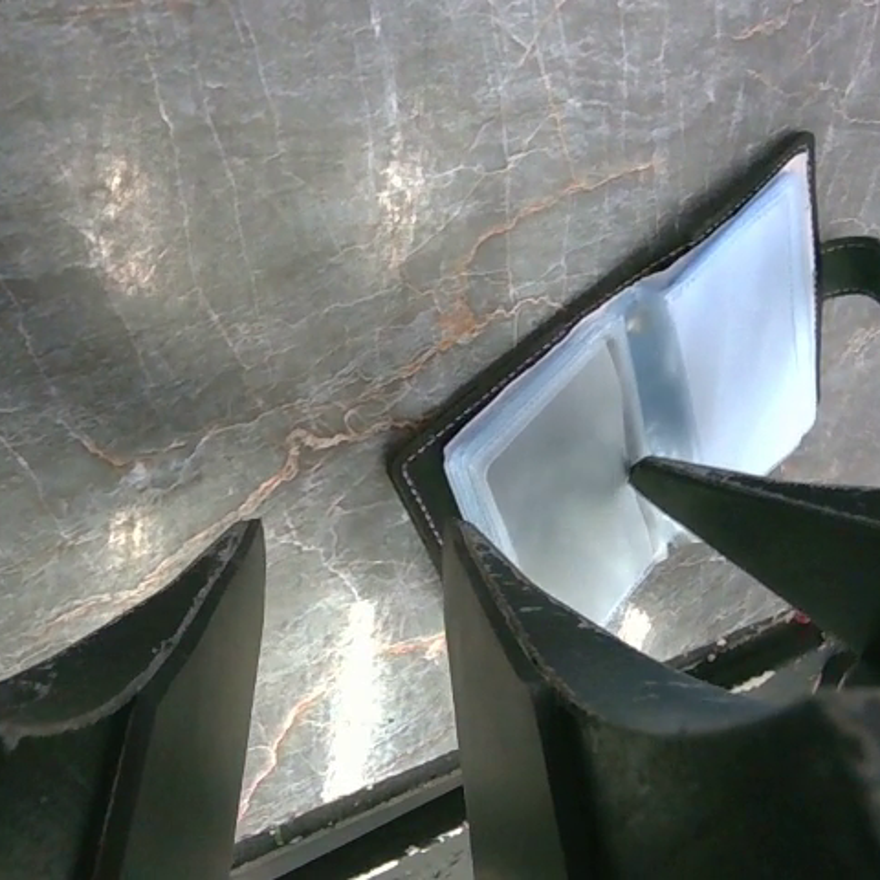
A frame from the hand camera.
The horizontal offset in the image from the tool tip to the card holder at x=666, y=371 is 3.3 inches right.
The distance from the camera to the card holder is 8.5 inches.
